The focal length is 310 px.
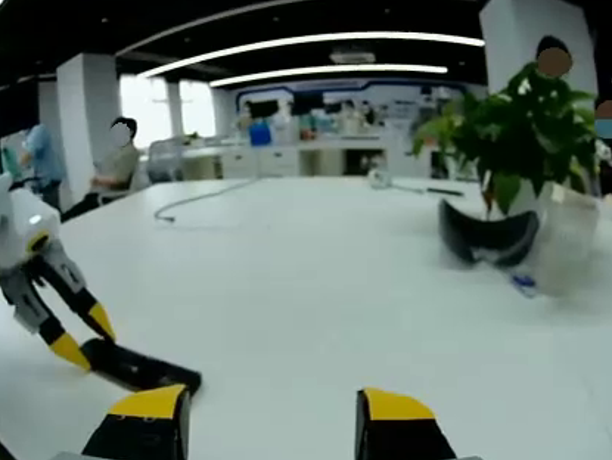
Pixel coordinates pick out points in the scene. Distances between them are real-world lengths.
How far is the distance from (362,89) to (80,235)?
4.910 metres

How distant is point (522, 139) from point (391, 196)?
0.477 meters

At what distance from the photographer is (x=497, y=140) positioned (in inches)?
16.06

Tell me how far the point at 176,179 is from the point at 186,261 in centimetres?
260.1

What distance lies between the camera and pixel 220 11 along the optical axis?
2.934 meters

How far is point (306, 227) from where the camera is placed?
62.9 centimetres

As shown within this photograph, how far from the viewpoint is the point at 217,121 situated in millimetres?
4928

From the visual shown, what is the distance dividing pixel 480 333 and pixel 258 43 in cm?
495.5

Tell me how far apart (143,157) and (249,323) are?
303.6 cm

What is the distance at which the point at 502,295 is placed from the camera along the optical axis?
34.8 centimetres

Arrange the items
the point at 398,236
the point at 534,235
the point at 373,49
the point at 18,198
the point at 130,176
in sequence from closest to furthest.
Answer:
the point at 18,198 → the point at 534,235 → the point at 398,236 → the point at 130,176 → the point at 373,49

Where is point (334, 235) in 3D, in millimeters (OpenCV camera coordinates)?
(52, 10, 580)

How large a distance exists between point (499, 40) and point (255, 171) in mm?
2946

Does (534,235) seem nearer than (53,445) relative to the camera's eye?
No

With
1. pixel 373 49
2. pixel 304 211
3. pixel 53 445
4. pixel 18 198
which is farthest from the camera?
pixel 373 49

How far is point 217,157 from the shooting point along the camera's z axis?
9.905 ft

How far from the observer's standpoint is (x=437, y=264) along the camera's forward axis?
1.464ft

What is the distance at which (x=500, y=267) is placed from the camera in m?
0.417

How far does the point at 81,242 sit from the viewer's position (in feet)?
2.029

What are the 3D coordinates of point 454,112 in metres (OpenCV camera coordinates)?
(0.294, -0.226, 0.528)

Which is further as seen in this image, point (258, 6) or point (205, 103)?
point (205, 103)

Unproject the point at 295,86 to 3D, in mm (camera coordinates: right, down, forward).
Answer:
(-121, -2407, 4835)

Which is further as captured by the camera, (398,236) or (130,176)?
(130,176)
